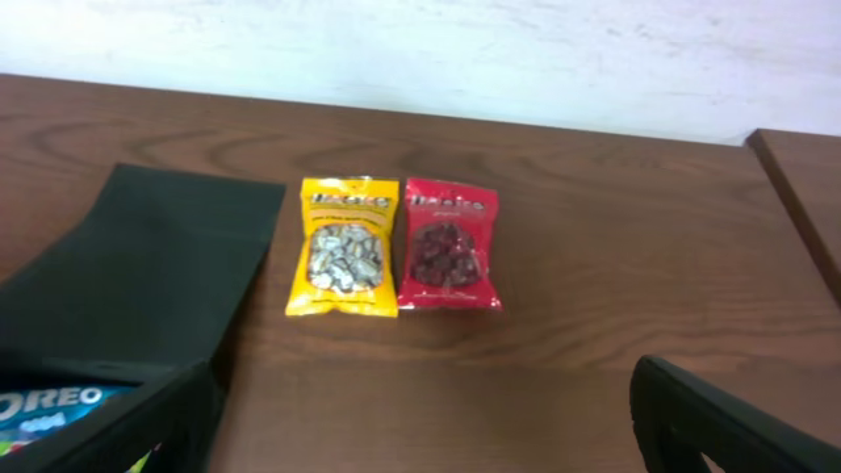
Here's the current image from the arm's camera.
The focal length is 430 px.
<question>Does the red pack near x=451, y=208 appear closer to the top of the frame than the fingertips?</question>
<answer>Yep.</answer>
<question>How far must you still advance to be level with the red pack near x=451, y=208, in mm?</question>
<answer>Looking down the gripper's axis, the fingertips are behind the red pack near x=451, y=208 by 399 mm.</answer>
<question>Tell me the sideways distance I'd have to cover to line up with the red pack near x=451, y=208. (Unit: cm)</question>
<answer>For the fingers to line up with the red pack near x=451, y=208, the hand should shift 3.8 cm to the right.</answer>
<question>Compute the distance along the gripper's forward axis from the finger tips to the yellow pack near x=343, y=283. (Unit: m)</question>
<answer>Only counting the approach direction, the yellow pack near x=343, y=283 is forward of the fingertip plane by 0.305 m.</answer>
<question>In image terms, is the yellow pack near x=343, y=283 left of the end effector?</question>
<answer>yep</answer>
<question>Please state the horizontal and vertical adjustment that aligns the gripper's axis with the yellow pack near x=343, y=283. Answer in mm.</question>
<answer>The in-plane displacement from the gripper axis to the yellow pack near x=343, y=283 amounts to 77 mm to the left and 156 mm down.</answer>
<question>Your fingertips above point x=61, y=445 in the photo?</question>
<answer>Yep.</answer>
